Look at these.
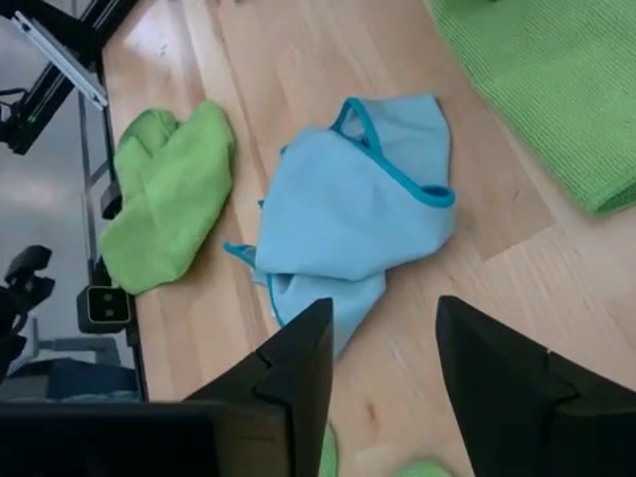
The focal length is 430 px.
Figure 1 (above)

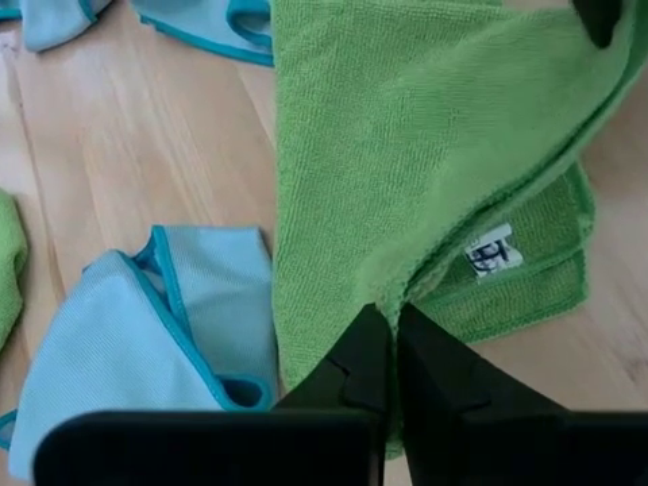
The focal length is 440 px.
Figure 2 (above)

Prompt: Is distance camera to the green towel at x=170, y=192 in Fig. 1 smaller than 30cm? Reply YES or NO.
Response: NO

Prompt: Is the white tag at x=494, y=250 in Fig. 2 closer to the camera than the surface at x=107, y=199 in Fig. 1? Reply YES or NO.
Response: YES

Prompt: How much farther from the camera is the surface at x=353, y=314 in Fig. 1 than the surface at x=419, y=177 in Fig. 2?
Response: 8.4cm

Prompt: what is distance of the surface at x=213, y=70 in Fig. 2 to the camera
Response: 28.6cm

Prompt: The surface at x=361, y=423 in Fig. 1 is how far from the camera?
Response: 29.2cm

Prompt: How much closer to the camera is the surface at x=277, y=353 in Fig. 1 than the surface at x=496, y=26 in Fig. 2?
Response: 11.9cm

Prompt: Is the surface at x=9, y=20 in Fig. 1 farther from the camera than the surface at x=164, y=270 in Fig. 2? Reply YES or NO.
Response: YES

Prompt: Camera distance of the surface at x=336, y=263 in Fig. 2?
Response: 20.4cm

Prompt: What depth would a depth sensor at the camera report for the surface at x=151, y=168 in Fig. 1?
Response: 46.0cm

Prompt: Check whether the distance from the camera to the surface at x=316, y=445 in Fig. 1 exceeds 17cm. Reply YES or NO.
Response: NO

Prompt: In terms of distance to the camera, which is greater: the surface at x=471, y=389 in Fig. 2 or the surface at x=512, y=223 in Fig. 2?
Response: the surface at x=512, y=223 in Fig. 2

